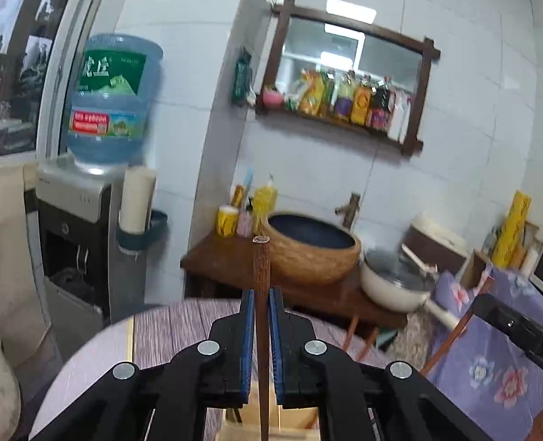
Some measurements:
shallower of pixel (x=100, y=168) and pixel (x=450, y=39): pixel (x=100, y=168)
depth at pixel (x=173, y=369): 66 millimeters
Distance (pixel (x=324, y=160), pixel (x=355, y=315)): 665 millimeters
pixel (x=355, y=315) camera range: 809 millimeters
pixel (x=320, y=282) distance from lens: 883 millimeters
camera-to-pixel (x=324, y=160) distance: 1159 millimeters
